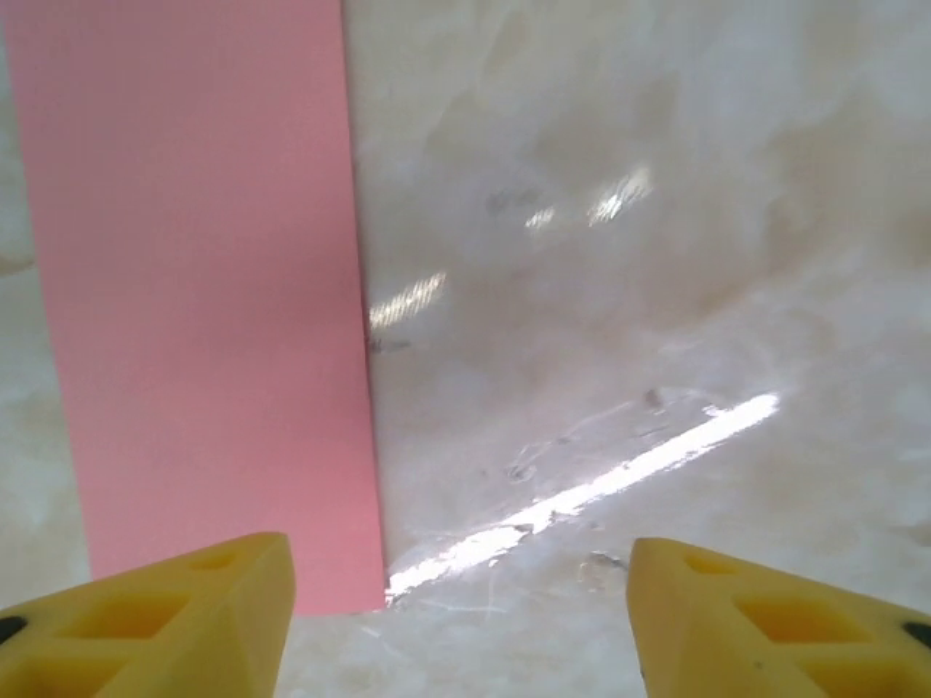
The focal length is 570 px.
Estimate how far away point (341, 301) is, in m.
0.16
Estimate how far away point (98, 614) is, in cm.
6.8
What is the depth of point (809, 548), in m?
0.17
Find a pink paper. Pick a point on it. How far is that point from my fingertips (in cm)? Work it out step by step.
Where the fingertips would meet: at (461, 562), depth ≈ 9.4 cm
Pink paper: at (185, 122), depth ≈ 15.7 cm
Ahead = object depth - fingertip depth = 15.7 - 9.4 = 6.3 cm
Right of the fingertips ≈ -7.6 cm
Down from the fingertips ≈ -9.8 cm
Straight-line distance = sqrt(ahead^2 + right^2 + down^2) = sqrt(6.3^2 + (-7.6)^2 + (-9.8)^2) = 13.9 cm
